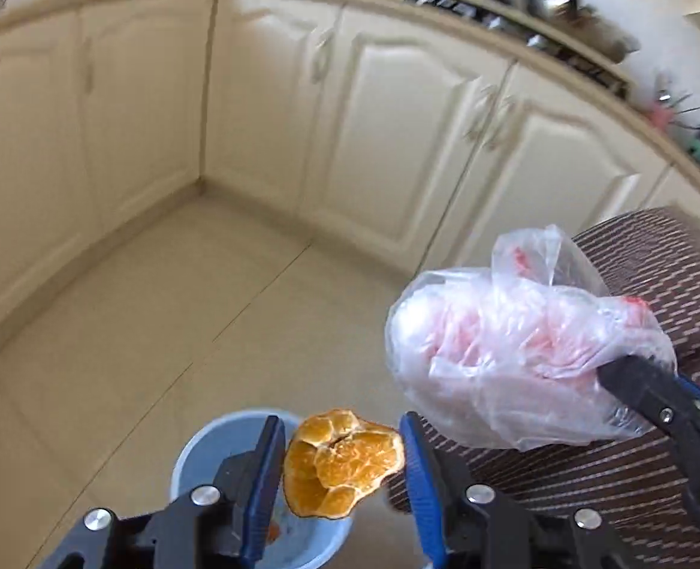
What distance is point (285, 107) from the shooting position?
3.071 ft

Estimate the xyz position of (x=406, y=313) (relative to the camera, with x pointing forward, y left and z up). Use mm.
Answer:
(144, -22, -11)

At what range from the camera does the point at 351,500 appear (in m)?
0.102

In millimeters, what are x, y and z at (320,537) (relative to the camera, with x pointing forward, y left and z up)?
(479, 45, -394)

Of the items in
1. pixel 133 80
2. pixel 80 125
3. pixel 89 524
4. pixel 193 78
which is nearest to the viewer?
pixel 89 524

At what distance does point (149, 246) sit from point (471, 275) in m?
1.128

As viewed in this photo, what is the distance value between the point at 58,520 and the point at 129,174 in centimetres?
90.4

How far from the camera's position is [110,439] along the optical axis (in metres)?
0.611

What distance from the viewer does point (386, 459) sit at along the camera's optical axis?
0.107 metres

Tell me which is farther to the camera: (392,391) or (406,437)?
(392,391)

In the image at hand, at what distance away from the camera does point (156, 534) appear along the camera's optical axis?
0.180ft

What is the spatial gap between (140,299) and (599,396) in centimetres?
102.6

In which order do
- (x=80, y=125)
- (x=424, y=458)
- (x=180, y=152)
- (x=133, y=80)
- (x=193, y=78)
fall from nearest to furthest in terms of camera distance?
(x=424, y=458)
(x=80, y=125)
(x=133, y=80)
(x=193, y=78)
(x=180, y=152)

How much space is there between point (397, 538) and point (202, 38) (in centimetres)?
138.2

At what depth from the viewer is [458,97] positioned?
0.734 m

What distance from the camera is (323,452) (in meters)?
0.110

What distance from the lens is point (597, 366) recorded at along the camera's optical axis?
0.353 ft

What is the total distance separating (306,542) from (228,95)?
1170mm

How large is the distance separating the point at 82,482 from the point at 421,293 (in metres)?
0.790

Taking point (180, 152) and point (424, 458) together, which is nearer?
point (424, 458)

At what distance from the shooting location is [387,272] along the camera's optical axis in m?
1.130

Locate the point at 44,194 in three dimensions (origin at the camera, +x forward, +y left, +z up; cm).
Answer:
(63.9, 72.3, 24.7)
